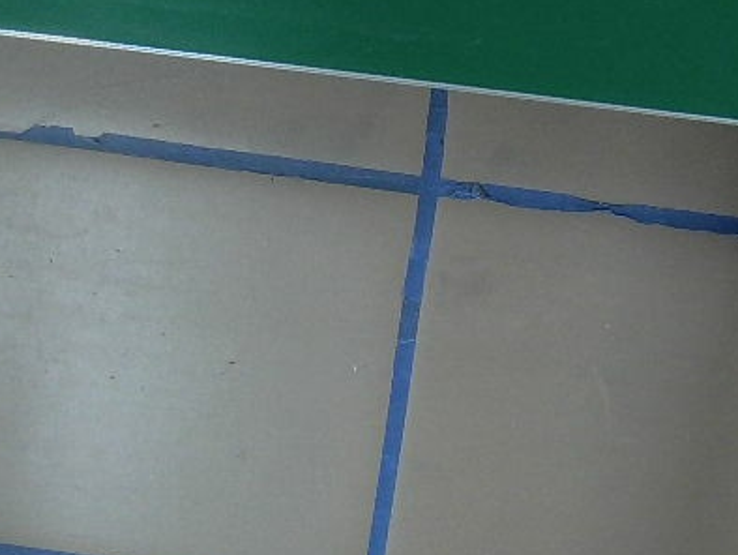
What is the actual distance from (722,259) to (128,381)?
0.33 metres

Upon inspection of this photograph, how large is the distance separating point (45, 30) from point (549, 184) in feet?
0.83

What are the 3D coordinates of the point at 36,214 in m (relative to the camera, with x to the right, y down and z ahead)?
(-0.179, -0.034, 0.477)

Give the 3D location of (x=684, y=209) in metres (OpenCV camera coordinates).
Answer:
(0.167, -0.036, 0.457)

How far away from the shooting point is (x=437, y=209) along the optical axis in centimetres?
46.4

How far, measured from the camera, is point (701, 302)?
464 mm

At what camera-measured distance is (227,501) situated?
1.619 ft

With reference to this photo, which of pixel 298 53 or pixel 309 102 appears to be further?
pixel 309 102

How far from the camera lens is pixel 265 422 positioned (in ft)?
1.59

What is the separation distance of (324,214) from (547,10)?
0.16 meters

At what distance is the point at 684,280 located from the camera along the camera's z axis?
1.518 feet

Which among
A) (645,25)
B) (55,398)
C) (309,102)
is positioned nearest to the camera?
(645,25)

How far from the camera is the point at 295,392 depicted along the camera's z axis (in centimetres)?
48.3

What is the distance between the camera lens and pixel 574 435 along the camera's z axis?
0.48m

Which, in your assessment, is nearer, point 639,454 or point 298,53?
point 298,53

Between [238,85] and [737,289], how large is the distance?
0.29 m

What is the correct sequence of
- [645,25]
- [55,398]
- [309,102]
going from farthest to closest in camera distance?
[55,398] > [309,102] > [645,25]

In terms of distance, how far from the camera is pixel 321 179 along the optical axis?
1.528 feet

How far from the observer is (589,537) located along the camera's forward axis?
48.5 centimetres

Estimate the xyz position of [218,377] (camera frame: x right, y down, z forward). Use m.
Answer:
(-0.083, 0.056, 0.484)

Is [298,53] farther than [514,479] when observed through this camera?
No

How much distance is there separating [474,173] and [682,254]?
11.9cm

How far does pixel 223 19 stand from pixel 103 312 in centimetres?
18.2
